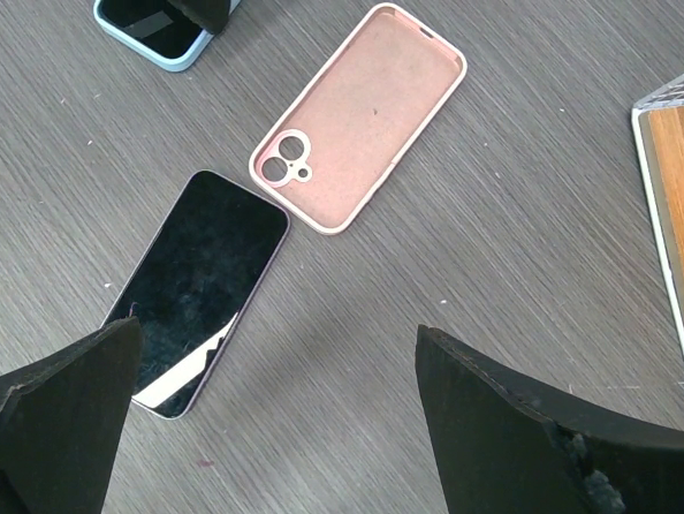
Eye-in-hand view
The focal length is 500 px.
**Jaw opening for the phone case seen at 374,95?**
76 mm

**How much distance lies between the light blue case seen at 175,66 and the phone case seen at 374,95, point to point?**
132 mm

**Find the distance between the light blue case seen at 175,66 and the camera.**
323 mm

